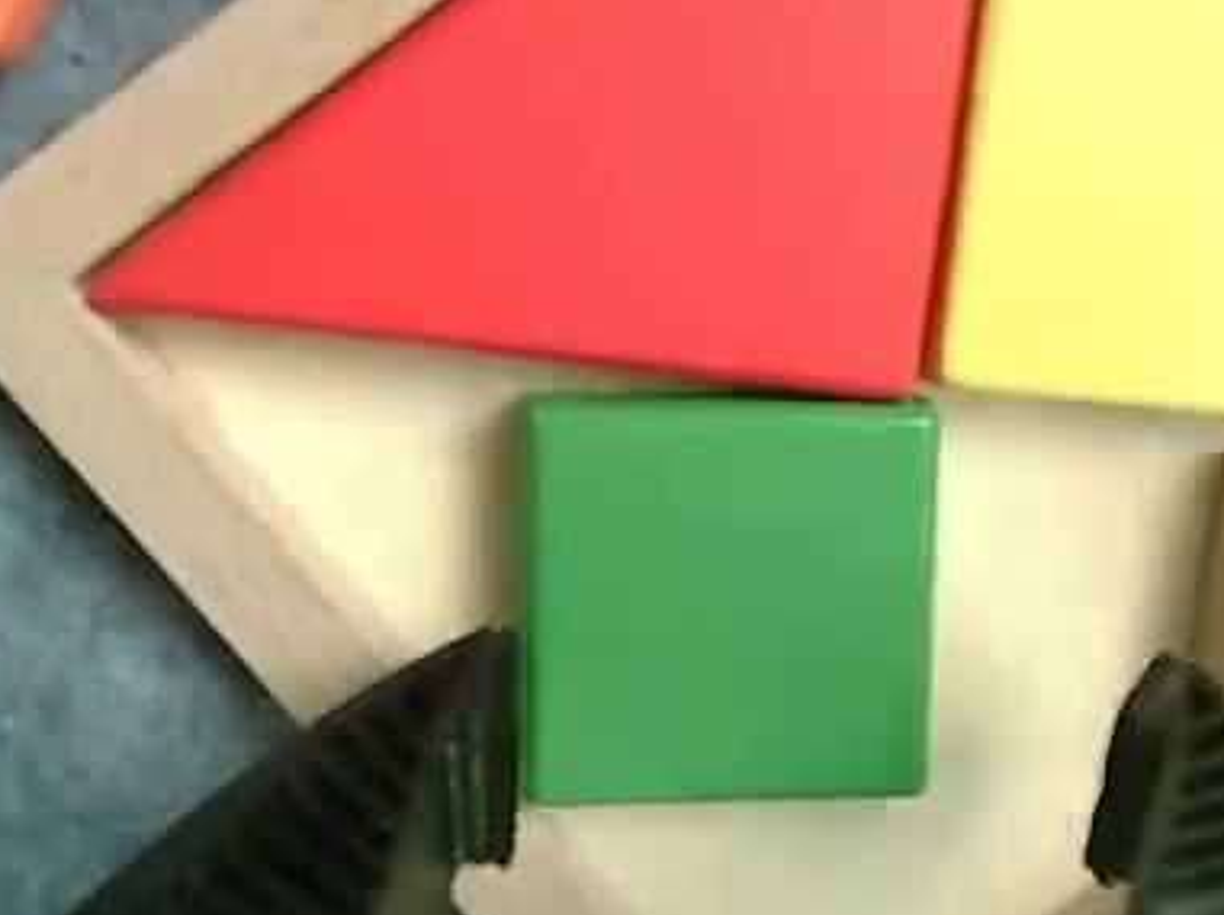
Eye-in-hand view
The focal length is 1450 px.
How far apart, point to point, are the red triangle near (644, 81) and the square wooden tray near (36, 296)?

55 mm

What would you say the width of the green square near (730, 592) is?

37 mm

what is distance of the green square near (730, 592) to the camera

130 mm

